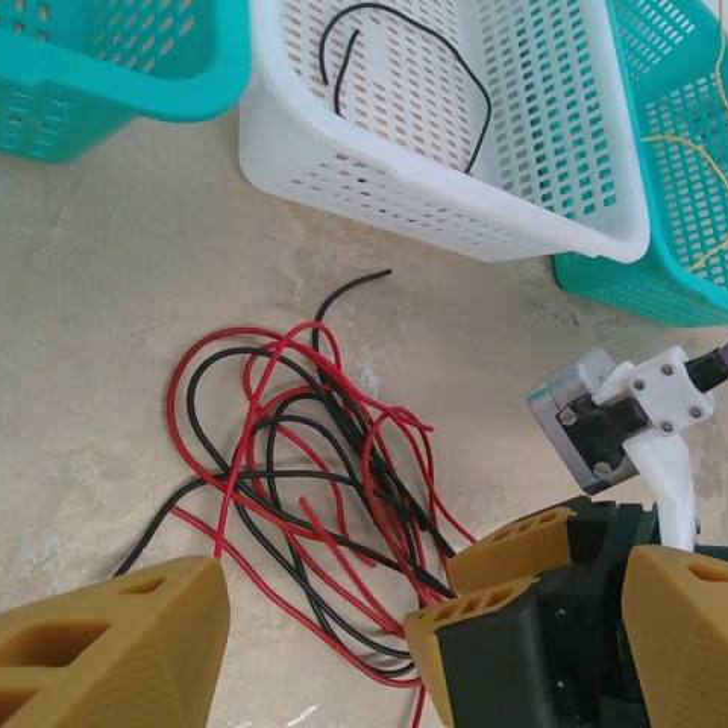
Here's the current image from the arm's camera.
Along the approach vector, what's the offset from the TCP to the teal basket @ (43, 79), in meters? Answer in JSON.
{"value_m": 0.107}

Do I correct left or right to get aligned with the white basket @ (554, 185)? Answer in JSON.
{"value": "right"}

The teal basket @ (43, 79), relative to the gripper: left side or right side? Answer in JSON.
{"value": "left"}

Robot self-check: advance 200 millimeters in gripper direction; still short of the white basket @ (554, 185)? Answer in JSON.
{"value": true}

